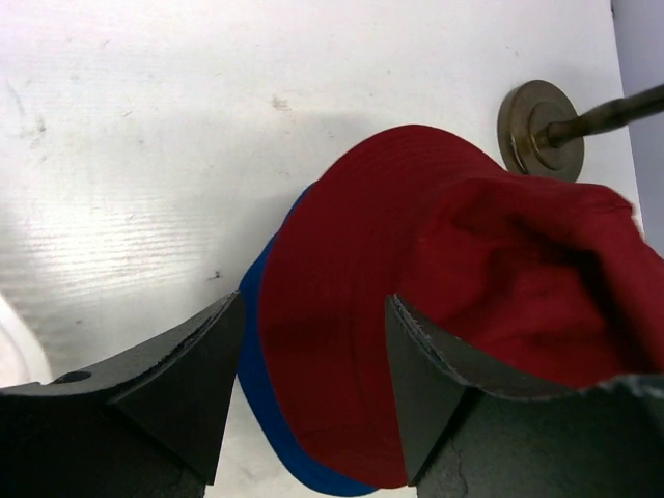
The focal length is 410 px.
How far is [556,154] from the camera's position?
1.751 feet

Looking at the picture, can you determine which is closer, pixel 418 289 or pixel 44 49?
pixel 418 289

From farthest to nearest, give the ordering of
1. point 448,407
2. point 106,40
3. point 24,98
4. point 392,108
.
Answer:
point 392,108 → point 106,40 → point 24,98 → point 448,407

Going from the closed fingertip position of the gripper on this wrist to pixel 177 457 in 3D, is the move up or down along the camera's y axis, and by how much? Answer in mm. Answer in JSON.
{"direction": "down", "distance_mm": 26}

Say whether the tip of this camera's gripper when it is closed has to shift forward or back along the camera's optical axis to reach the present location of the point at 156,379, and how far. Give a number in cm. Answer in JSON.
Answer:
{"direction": "back", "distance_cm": 7.4}

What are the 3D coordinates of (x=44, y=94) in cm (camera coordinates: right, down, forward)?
(-21.2, -11.8, 29.9)

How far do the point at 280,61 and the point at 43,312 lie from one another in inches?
11.58

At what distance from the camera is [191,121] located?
1.140 feet

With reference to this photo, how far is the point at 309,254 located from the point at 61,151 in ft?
0.731

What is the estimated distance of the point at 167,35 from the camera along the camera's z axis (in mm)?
342

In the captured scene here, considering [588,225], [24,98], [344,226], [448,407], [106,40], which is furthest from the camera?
[106,40]

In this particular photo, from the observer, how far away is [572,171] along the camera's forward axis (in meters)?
0.554

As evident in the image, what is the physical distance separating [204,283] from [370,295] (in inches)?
7.70

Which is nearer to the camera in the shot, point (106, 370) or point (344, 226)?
point (106, 370)

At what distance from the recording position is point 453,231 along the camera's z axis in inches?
7.51

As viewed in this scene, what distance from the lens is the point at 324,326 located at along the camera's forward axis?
0.204 meters

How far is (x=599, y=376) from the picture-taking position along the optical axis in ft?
0.582

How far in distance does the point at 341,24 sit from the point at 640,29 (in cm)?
59.5

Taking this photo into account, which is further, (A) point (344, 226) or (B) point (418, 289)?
(A) point (344, 226)

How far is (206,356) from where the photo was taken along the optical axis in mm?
103

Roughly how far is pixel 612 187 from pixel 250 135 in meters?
0.583

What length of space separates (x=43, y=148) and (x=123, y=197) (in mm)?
63

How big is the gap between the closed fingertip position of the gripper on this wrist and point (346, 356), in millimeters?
61

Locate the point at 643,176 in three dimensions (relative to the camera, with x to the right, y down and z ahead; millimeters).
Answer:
(545, -133, 700)

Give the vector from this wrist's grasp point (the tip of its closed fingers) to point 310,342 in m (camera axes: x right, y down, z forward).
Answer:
(-0.005, 0.028, 0.059)

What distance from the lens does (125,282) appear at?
1.039 feet

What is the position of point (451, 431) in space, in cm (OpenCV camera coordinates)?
(2.1, 3.1, 7.1)
